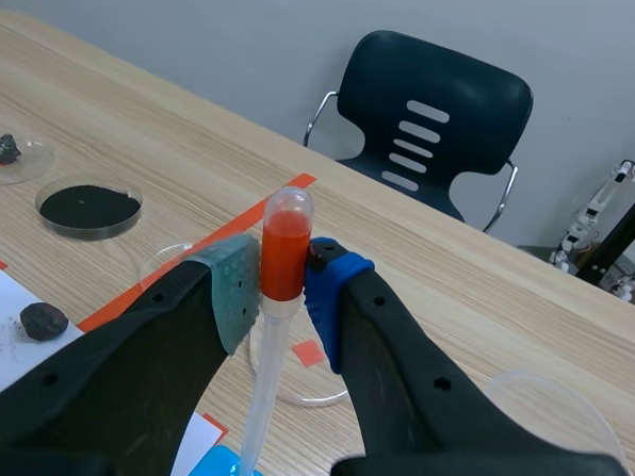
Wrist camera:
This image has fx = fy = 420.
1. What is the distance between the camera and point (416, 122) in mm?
Approx. 1060 mm.
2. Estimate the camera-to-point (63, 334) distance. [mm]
Approx. 289 mm.
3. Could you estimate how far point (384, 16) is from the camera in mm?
Approx. 1047 mm.
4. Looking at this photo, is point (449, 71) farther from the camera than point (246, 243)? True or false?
True.
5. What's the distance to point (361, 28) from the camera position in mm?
Approx. 1064 mm.
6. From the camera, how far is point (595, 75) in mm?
Approx. 1193 mm.
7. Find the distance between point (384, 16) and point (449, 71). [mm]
Approx. 230 mm.
